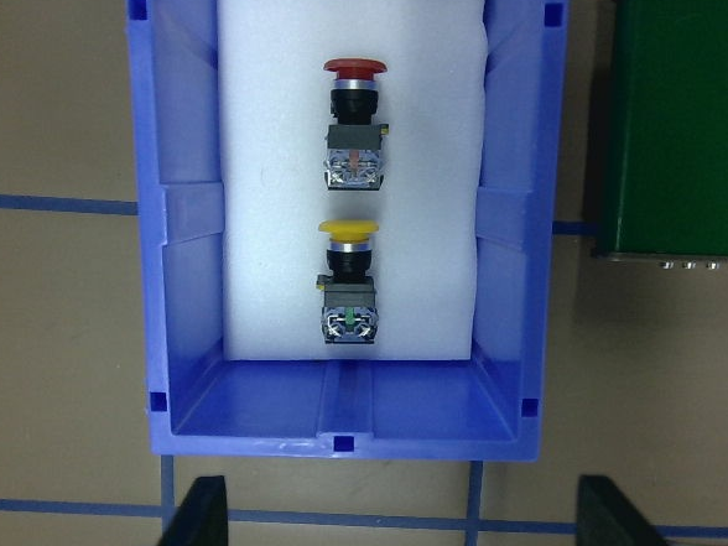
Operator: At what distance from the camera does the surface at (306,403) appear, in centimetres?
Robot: Roughly 34.0 cm
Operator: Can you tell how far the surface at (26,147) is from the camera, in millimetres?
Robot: Roughly 406 mm
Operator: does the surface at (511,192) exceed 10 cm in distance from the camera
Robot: Yep
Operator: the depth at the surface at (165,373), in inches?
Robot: Roughly 11.5 in
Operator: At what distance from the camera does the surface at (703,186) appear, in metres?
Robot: Roughly 0.345 m
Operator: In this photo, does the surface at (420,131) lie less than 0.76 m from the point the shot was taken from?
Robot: Yep
